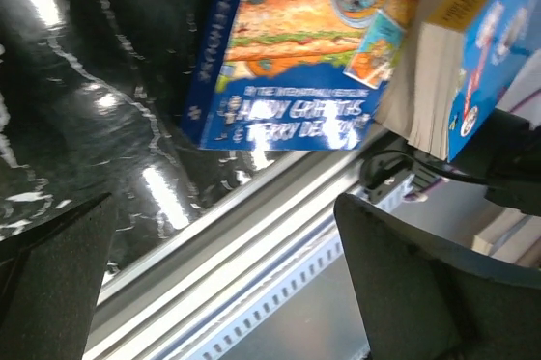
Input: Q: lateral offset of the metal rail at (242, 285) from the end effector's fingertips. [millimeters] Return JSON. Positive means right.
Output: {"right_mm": 9}
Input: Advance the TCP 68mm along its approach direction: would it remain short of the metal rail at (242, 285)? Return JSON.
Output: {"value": false}
